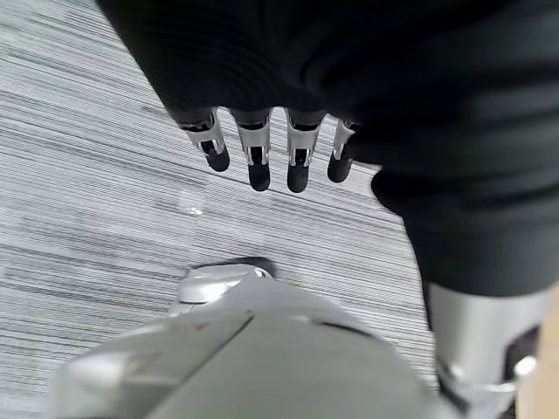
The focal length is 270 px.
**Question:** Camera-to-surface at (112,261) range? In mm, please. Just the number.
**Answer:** 498

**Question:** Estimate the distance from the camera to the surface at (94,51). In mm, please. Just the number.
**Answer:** 523

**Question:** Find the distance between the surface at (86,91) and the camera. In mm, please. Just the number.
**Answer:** 511

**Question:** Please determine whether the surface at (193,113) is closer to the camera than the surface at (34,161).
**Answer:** yes

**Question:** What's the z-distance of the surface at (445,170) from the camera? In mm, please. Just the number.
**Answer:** 50

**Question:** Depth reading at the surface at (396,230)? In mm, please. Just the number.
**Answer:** 647

